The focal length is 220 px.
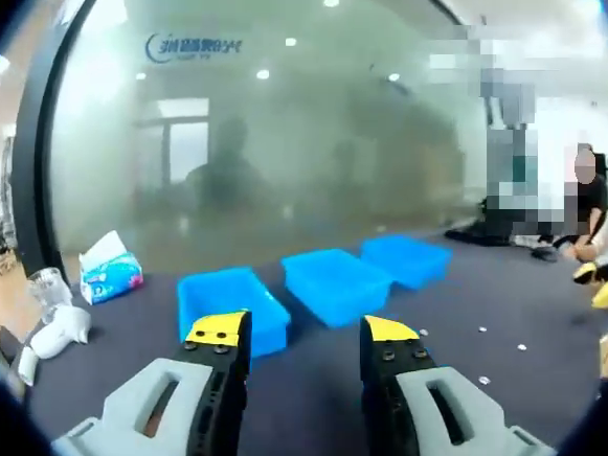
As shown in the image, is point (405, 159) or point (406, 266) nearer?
point (406, 266)

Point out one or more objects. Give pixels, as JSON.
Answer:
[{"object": "table", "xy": [314, 418]}, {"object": "tissue pack", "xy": [108, 268]}]

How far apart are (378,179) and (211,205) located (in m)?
0.491

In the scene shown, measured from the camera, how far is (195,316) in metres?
0.257

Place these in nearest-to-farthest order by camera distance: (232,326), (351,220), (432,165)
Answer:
(232,326) → (351,220) → (432,165)

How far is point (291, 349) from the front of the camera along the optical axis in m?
0.238

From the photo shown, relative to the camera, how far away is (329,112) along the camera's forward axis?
53.5cm

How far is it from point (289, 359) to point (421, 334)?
17.2cm

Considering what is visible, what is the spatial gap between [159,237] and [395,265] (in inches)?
19.49

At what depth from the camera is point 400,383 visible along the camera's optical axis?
53mm

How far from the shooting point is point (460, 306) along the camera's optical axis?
0.277 metres

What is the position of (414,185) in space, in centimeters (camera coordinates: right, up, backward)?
(41.5, 15.7, -74.8)

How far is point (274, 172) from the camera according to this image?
511 millimetres

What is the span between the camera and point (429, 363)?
0.198 feet

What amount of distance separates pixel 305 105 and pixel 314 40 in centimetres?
22.3

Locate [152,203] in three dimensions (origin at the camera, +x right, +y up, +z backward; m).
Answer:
(-0.329, 0.051, -0.398)

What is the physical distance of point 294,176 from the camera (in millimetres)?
535

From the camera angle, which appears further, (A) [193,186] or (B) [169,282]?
(A) [193,186]
